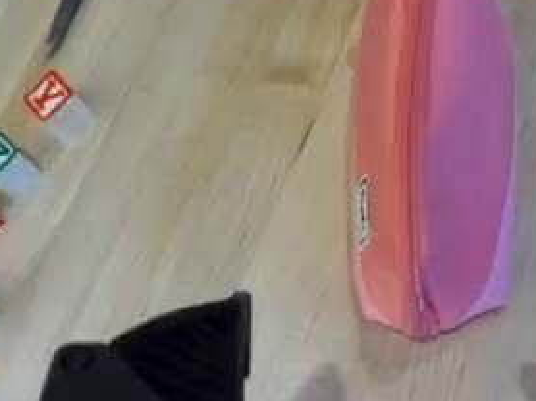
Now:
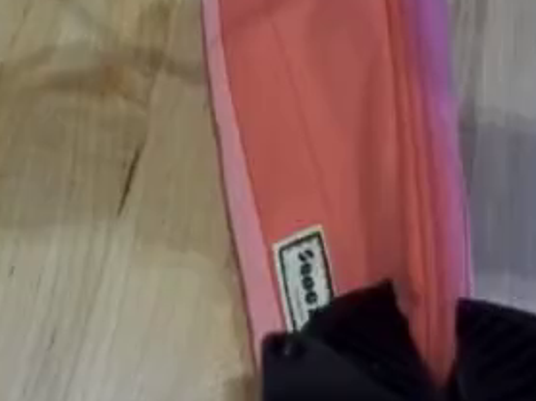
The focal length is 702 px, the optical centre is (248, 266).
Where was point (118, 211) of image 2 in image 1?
[294, 159]
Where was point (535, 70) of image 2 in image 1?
out of view
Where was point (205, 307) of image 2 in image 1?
[336, 223]
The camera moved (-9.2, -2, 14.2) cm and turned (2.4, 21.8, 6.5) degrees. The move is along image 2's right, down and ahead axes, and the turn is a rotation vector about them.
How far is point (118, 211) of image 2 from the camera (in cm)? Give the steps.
Same point in image 1: (294, 159)
Lens distortion: small
Corrected for the turn = (294, 159) rotated by (-2.4, -21.8, -6.5) degrees = (9, 195)
Disparity in x = 9 − 118 = -109 px
Pixels from centre = 9 − 248 = -239 px
Depth = (focal length × move right − pixels from centre × move ahead) ÷ disparity = (702 × (-9.2) − (-239) × 14.2) ÷ (-109) = (-6458.4 − (-3393.8)) ÷ (-109) = -3064.6 ÷ (-109) = 28.1 cm
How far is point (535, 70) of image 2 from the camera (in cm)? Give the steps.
Same point in image 1: out of view, so can't triangulate
Depth ≈ 31.0 cm
